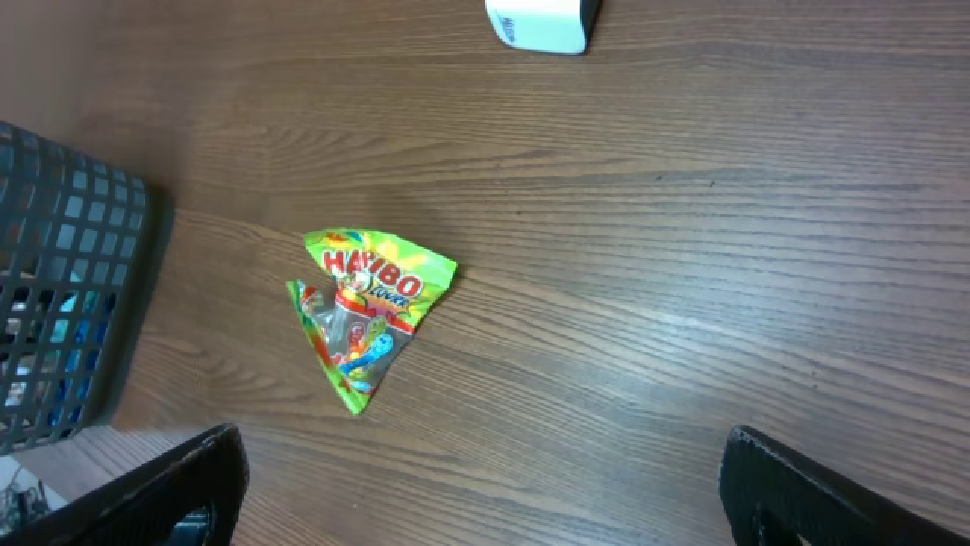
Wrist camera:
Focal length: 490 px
gripper pushed 70 cm where it points... still short of the colourful packet? Return a boolean. False
Looking at the gripper, is the colourful packet off to its left or its right? Answer in a sentence. With the gripper as reference, the colourful packet sits to the left.
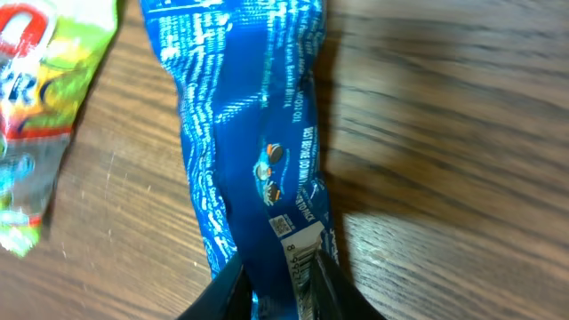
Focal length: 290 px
Looking at the gripper, is the long blue packet off to its left or its right? Answer in a sentence. With the gripper as reference, the long blue packet sits to the left.
